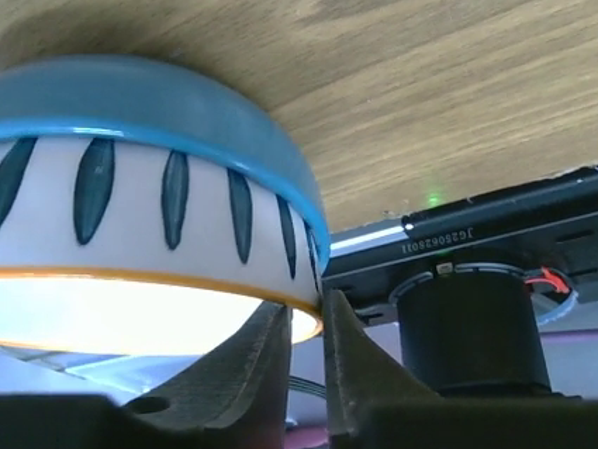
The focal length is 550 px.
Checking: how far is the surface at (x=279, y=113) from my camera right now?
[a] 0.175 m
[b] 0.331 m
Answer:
a
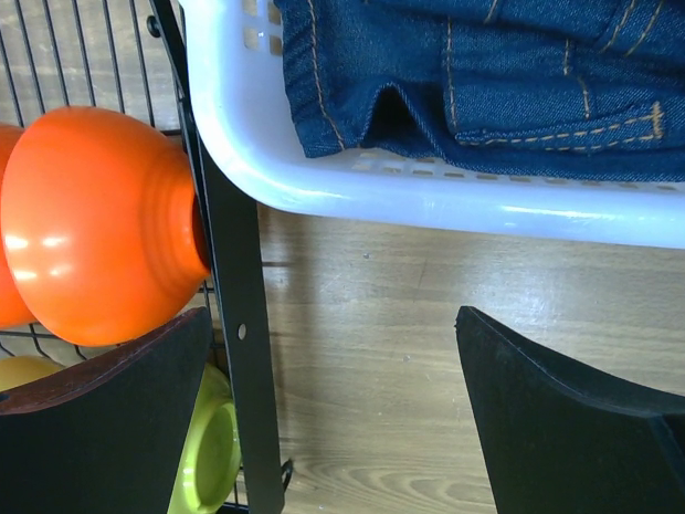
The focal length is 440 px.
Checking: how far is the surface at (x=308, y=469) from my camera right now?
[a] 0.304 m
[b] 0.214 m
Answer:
a
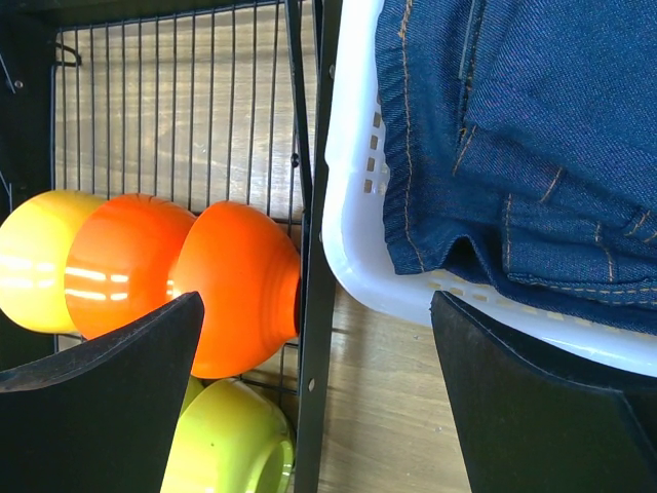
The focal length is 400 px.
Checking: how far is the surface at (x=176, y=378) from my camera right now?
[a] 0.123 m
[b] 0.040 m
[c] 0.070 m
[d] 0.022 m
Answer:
a
